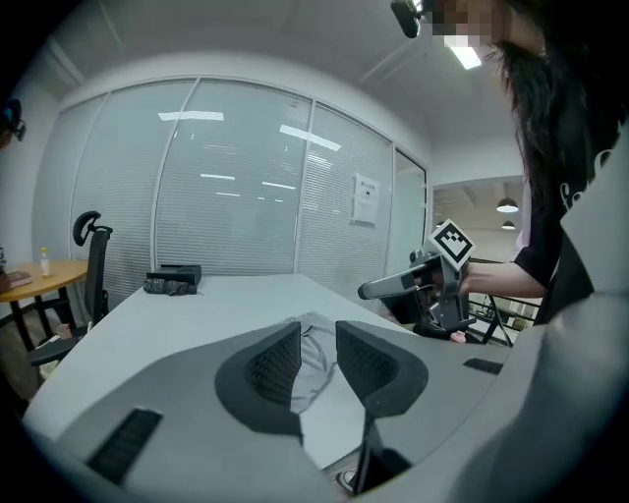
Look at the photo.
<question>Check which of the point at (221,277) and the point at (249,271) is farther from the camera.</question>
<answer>point at (249,271)</answer>
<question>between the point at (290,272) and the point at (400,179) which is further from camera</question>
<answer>point at (400,179)</answer>
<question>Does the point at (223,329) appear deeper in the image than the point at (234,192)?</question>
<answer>No.</answer>
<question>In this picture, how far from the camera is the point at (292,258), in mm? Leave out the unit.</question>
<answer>1146</answer>
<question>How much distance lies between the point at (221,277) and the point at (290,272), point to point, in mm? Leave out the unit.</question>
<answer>503</answer>
